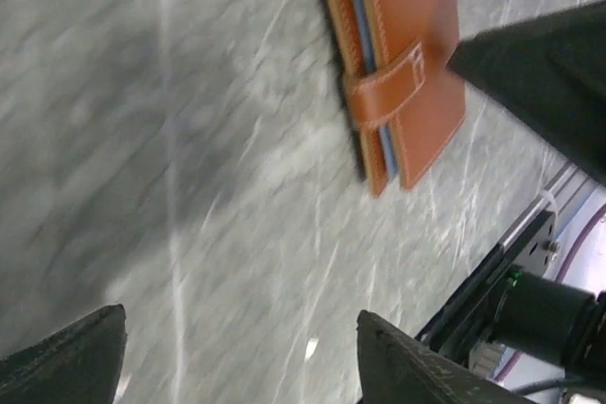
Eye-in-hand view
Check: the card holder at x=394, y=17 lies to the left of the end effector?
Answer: No
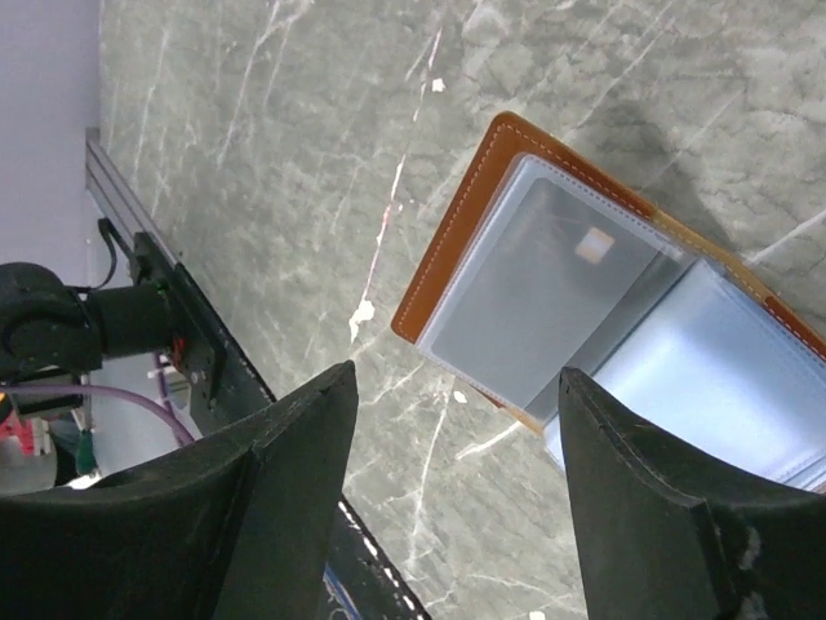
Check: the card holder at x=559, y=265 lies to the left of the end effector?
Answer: No
